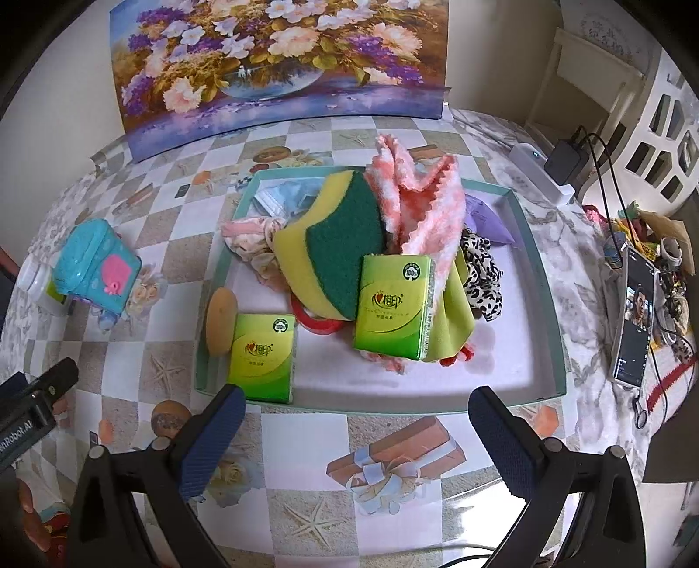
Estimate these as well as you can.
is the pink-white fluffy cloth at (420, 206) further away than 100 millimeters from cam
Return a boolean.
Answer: True
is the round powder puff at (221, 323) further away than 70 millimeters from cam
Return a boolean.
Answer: True
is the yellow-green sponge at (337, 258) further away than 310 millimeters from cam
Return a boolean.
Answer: False
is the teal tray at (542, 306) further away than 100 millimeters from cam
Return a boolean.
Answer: True
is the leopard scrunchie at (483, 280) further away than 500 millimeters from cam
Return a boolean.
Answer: False
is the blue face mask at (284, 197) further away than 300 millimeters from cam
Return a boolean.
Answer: False
